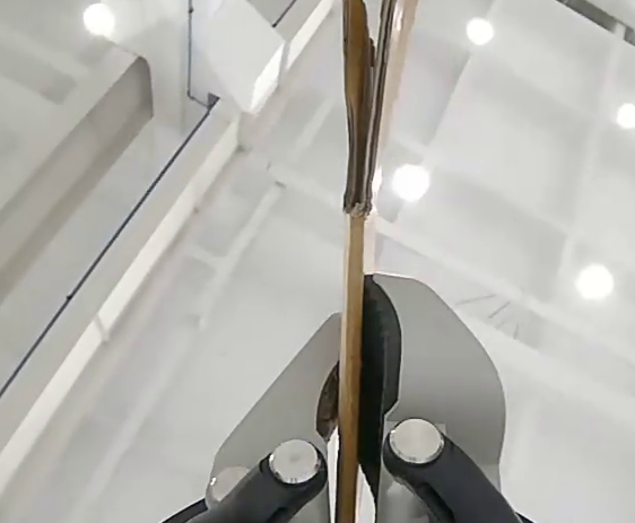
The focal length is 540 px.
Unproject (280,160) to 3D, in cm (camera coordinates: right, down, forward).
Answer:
(-28.8, -63.1, 375.7)

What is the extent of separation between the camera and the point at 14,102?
351.1cm

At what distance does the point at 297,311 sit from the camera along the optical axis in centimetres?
335.0

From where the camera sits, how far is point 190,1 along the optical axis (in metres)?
3.55

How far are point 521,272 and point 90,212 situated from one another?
2.78 meters

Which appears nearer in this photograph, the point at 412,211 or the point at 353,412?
the point at 353,412

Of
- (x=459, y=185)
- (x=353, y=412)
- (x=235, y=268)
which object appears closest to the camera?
(x=353, y=412)

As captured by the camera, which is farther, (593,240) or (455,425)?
(593,240)

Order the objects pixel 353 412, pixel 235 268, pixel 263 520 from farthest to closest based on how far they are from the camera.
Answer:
pixel 235 268 → pixel 353 412 → pixel 263 520

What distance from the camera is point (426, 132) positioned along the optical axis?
393.3cm

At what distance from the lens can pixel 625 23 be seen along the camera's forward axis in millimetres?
4439

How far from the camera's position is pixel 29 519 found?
2.92 m

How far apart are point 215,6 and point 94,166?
4.072ft

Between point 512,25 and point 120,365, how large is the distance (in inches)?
147.98

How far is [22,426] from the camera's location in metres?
2.69

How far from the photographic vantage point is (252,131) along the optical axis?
3745 millimetres

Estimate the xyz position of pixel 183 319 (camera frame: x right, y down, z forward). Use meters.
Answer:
(-0.817, 0.369, 3.280)

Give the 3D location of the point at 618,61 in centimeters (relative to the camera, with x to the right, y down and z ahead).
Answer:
(238.1, -160.8, 425.8)

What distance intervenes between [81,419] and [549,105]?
3.80 m

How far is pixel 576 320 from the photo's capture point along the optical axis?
3.59m

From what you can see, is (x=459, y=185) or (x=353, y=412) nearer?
(x=353, y=412)

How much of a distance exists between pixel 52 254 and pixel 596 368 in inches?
137.70

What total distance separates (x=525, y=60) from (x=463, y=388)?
4.65 meters
